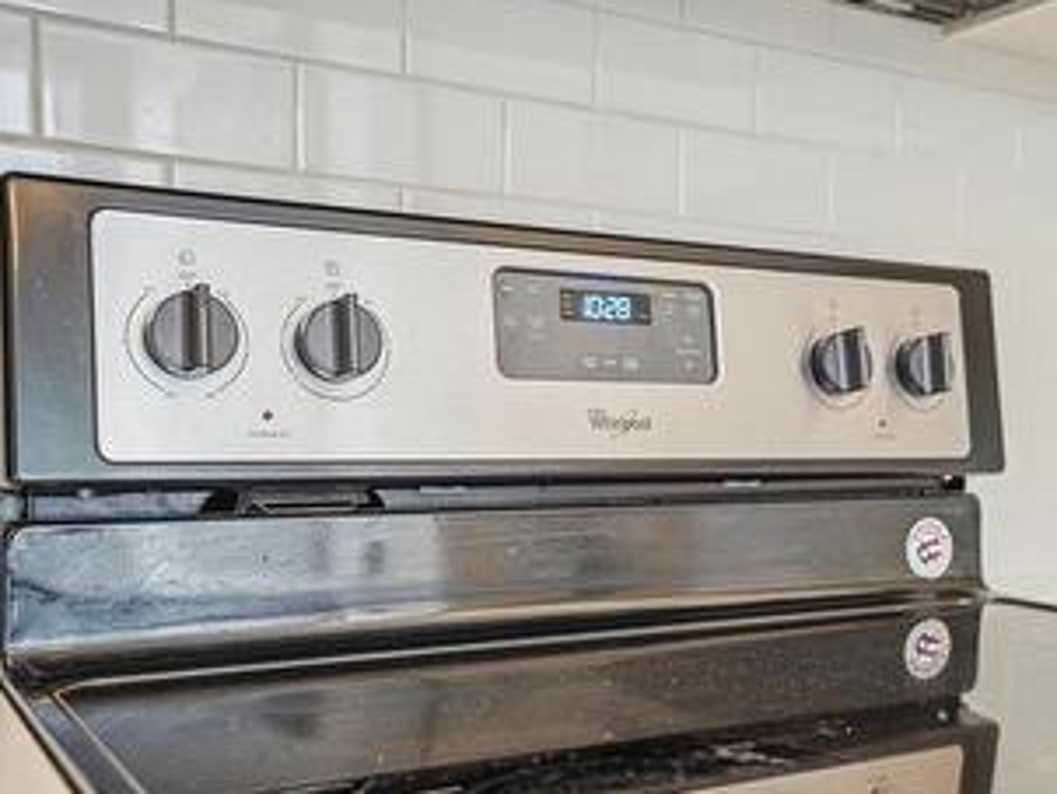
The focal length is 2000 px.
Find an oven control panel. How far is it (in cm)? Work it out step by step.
Position in the image: (498, 351)
Opposite edges: (92, 323), (960, 372)
Apparent span = sqrt((960 - 92)^2 + (372 - 323)^2) = 869 px
True span ≈ 62.7 cm
Distance from the camera = focal length * true span / apparent span = 2000 * 62.7 / 869 = 144.3 cm
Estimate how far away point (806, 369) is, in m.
1.569
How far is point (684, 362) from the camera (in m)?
1.522
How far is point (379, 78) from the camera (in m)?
1.530
